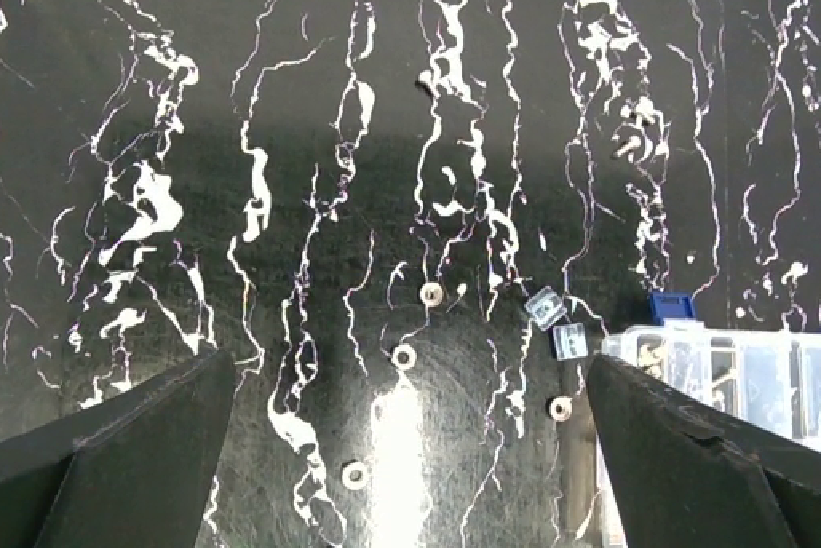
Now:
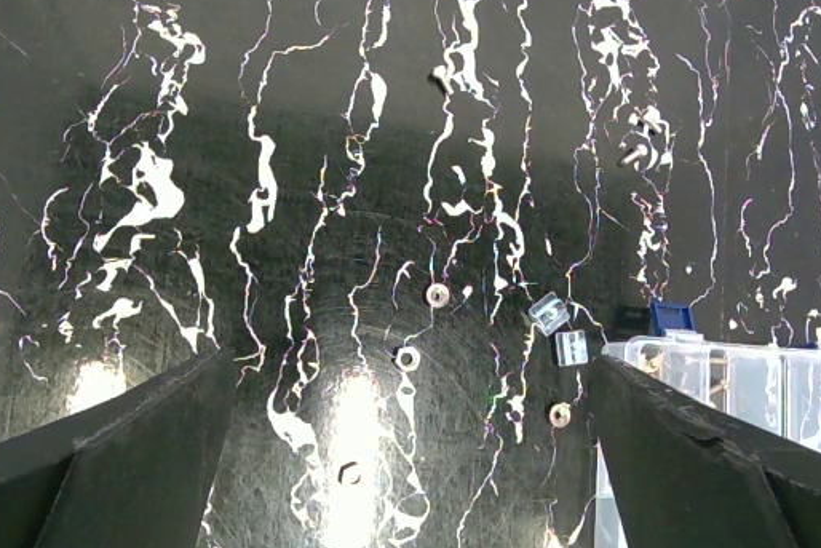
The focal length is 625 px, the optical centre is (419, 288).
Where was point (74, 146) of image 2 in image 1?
[78, 168]
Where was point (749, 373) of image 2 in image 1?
[759, 360]
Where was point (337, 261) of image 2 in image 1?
[331, 265]
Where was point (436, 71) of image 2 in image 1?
[422, 76]
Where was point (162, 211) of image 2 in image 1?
[162, 225]
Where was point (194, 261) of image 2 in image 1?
[193, 270]
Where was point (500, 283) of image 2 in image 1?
[495, 280]
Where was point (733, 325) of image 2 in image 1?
[741, 312]
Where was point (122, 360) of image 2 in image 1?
[128, 367]
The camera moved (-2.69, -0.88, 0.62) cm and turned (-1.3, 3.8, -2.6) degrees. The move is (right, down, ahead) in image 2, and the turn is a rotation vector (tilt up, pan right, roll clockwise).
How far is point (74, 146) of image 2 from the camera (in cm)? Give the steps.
In image 1: (78, 168)
Lens distortion: small
Corrected for the turn = (78, 168) rotated by (1.3, -3.8, 2.6) degrees = (27, 131)
Disparity in x = 27 - 74 = -47 px
Pixels from centre = 27 - 419 = -392 px
Depth = (focal length * move right - pixels from centre * move ahead) / disparity = (625 * (-2.69) - (-392) * 0.62) / (-47) = (-1681.25 - (-243.04)) / (-47) = -1438.21 / (-47) = 30.6 cm
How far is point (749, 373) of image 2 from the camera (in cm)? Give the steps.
In image 1: (759, 360)
Lens distortion: small
Corrected for the turn = (759, 360) rotated by (1.3, -3.8, 2.6) degrees = (703, 357)
Disparity in x = 703 - 749 = -46 px
Pixels from centre = 703 - 419 = 284 px
Depth = (focal length * move right - pixels from centre * move ahead) / disparity = (625 * (-2.69) - 284 * 0.62) / (-46) = (-1681.25 - 176.08) / (-46) = -1857.33 / (-46) = 40.4 cm
